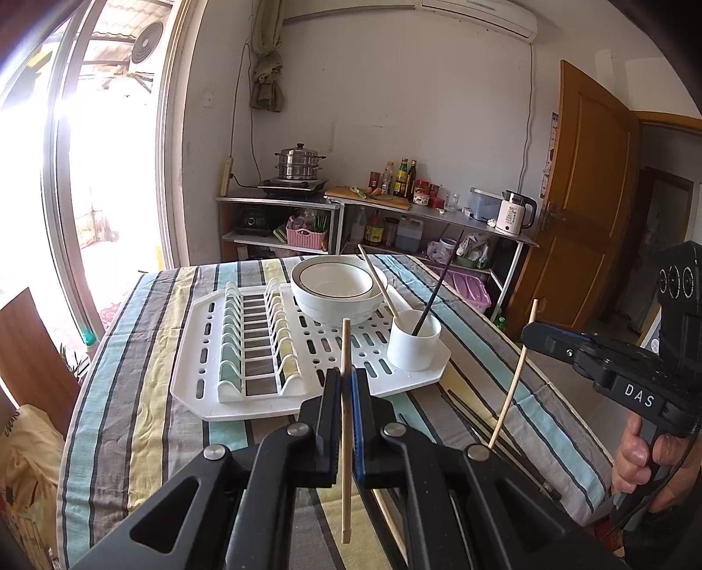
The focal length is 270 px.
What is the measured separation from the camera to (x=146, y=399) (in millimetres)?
266

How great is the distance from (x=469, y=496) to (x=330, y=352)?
1.119ft

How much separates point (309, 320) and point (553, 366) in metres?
1.853

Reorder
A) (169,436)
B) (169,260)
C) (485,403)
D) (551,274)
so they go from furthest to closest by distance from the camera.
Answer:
1. (551,274)
2. (169,260)
3. (485,403)
4. (169,436)

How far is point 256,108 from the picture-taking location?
1.368m

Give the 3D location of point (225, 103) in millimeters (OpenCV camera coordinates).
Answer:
(-690, -1148, 1079)

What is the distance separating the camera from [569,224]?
45.85 inches

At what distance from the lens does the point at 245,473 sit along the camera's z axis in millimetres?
65

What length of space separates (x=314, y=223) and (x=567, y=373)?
1.982 metres

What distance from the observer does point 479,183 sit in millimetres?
1496

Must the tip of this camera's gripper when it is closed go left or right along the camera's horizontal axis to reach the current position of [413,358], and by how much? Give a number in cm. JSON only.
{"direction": "right", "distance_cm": 8.8}

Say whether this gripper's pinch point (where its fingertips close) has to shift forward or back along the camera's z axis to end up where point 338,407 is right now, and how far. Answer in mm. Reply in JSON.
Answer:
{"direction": "back", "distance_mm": 38}

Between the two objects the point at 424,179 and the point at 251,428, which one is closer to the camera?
the point at 251,428

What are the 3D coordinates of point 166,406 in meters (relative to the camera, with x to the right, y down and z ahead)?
(-0.229, 0.125, 0.266)

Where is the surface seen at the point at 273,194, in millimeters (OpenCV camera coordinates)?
(-418, -628, 1370)

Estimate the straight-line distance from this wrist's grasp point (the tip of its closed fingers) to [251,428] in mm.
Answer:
205

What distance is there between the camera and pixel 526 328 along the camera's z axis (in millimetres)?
156

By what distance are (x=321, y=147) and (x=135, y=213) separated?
1.345 metres

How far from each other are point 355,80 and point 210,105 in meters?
0.929

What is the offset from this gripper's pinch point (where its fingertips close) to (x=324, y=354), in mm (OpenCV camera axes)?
(-33, 34, 253)

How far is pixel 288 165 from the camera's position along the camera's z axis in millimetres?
1367

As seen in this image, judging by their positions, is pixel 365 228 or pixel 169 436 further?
pixel 365 228

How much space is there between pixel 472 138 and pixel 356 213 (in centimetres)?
94.4

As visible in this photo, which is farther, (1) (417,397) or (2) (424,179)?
(2) (424,179)

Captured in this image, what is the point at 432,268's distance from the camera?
5.533 ft

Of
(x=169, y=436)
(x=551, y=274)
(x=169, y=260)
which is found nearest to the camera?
(x=169, y=436)

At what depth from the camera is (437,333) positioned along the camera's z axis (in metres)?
0.344
